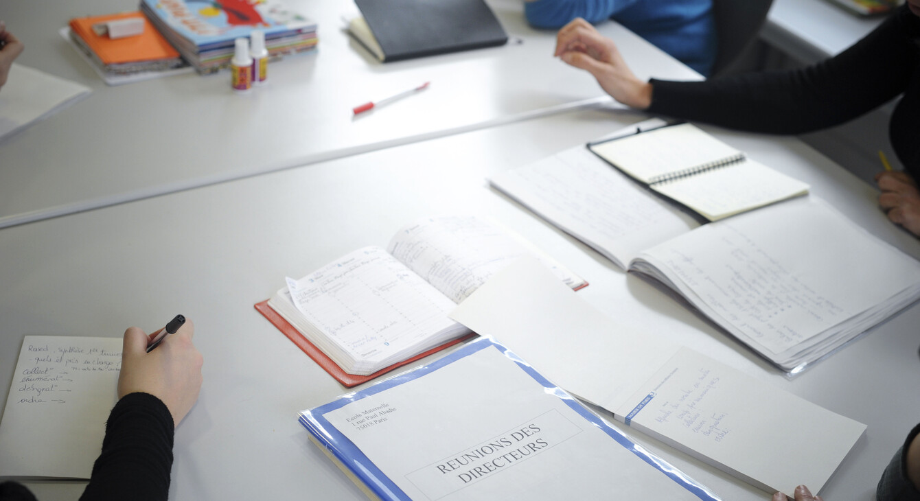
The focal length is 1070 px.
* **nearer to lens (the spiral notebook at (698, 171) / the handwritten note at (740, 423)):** The handwritten note.
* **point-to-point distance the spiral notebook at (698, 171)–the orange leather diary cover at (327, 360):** 18 inches.
